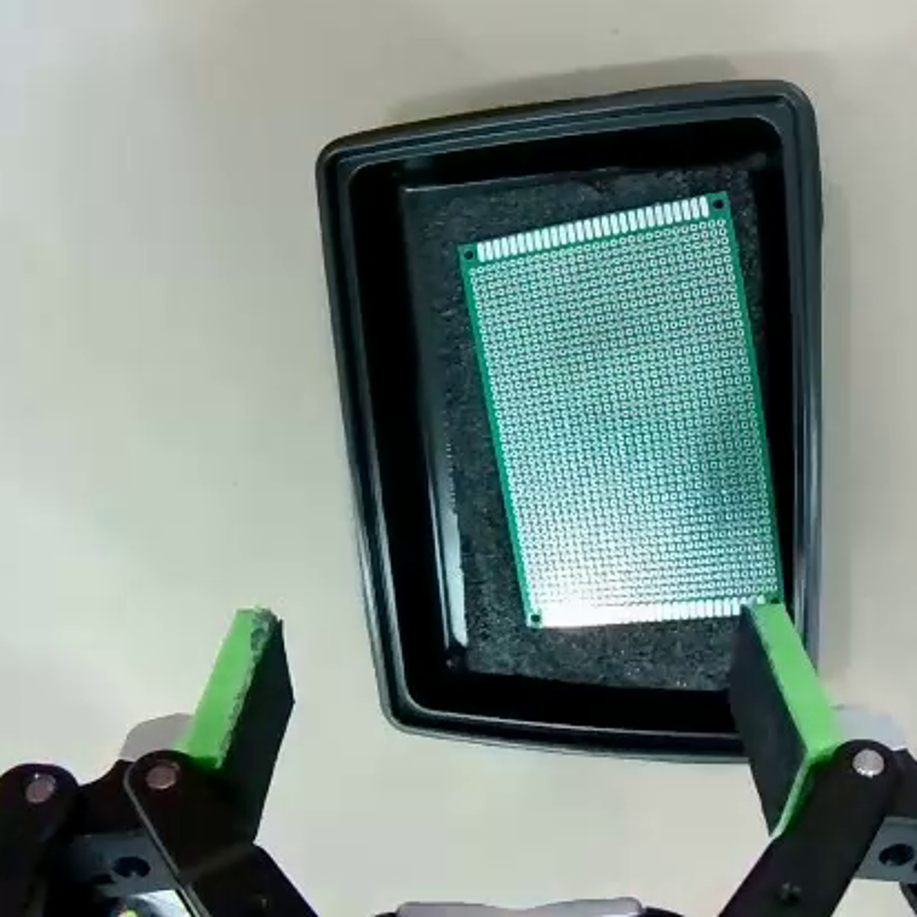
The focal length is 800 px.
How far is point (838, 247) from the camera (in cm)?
20.8
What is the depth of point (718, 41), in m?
0.207
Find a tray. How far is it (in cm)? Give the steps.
Pixel: (354, 409)
Edge pixels: (350, 446), (819, 415)
Apparent size = sqrt((819 - 350)^2 + (446 - 415)^2) = 470 px
Real size ≈ 13.3 cm
Depth = focal length * real size / apparent size = 800 * 13.3 / 470 = 22.6 cm
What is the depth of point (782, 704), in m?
0.103
